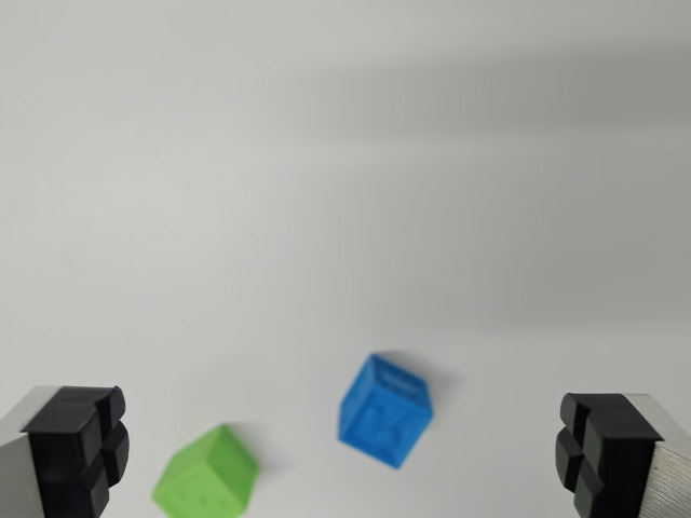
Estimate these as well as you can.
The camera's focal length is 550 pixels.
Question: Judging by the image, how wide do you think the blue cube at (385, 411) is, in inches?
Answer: 2.7 in

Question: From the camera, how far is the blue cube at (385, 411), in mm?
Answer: 408 mm

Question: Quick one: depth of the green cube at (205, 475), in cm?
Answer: 41.6 cm

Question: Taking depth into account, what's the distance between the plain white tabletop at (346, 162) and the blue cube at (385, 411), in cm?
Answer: 18.9 cm

